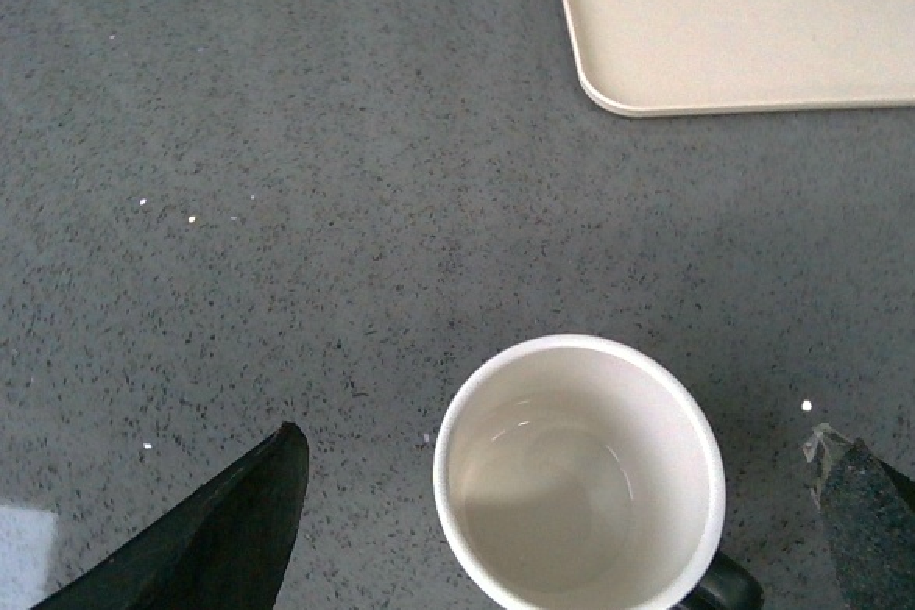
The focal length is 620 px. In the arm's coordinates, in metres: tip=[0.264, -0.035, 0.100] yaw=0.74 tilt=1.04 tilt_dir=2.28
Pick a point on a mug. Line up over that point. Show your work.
Mug: pixel (580, 470)
Going straight down, the gripper lands at: (484, 581)
Gap right in the picture ~ 0.040 m
Gap up in the picture ~ 0.046 m
Picture right, in the arm's axes = (cos(yaw), sin(yaw)) = (cos(0.74), sin(0.74)) = (0.738, 0.674)
Picture up, in the arm's axes = (-sin(yaw), cos(yaw)) = (-0.674, 0.738)
Move = gap right * picture right + gap up * picture up = 0.040 * (0.738, 0.674) + 0.046 * (-0.674, 0.738) = (-0.001, 0.061) m
Goal = tip + move = (0.264, -0.035) + (-0.001, 0.061) = (0.263, 0.026) m
Distance to move = sqrt((-0.001)**2 + 0.061**2) = 0.061 m
Lined up before moving (within 0.02 m)? 0.061 >= 0.02, so no
